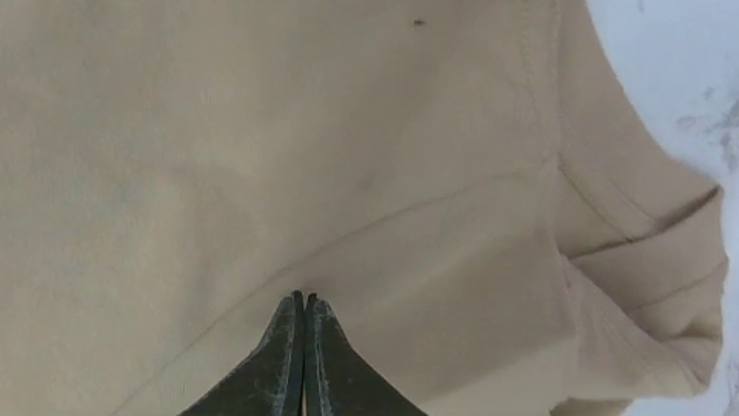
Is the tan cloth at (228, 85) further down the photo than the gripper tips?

No.

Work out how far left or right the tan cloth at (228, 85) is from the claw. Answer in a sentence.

Taken left-right from the claw, the tan cloth is located 18 mm left.

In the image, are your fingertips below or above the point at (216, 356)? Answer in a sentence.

In the image, the fingertips are above the point at (216, 356).

